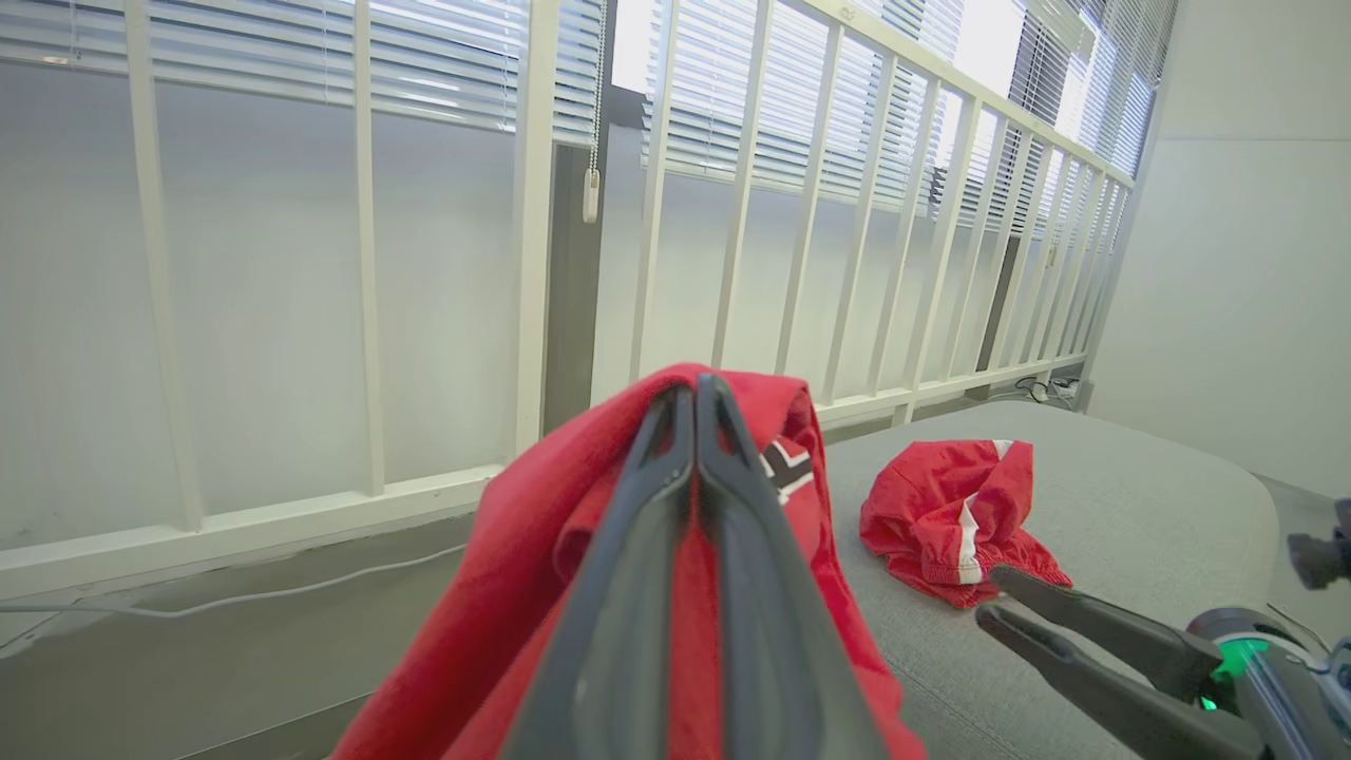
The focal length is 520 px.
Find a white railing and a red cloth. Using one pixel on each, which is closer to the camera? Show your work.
White railing: at (1048, 315), depth ≈ 213.6 cm
Red cloth: at (950, 499), depth ≈ 49.8 cm
Comparison: 49.8 < 213.6
Closer: red cloth
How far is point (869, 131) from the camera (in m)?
1.17
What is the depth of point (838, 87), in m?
1.07
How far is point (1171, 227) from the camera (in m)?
2.05
